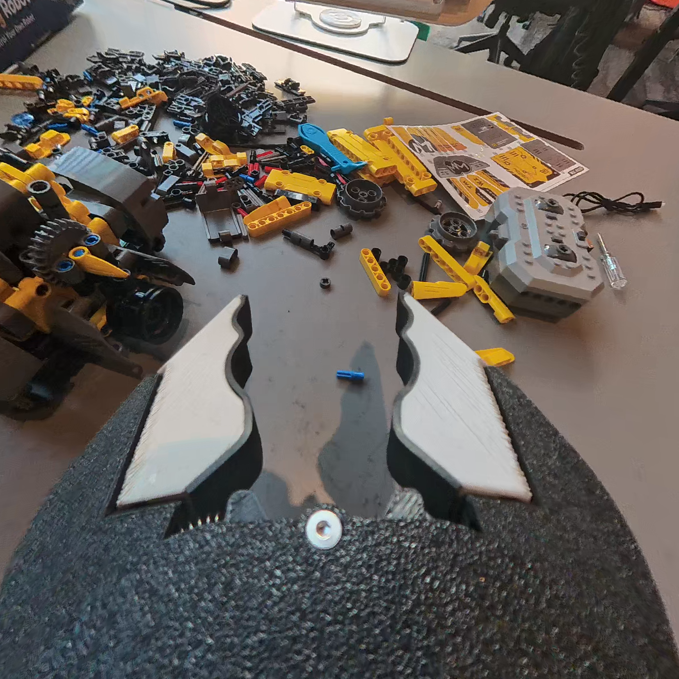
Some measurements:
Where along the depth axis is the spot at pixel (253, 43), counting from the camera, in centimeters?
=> 39.2 centimeters.
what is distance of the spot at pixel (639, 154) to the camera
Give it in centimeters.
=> 37.3 centimeters.
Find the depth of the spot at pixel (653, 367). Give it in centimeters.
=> 22.1 centimeters.
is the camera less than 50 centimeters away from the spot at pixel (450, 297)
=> Yes.
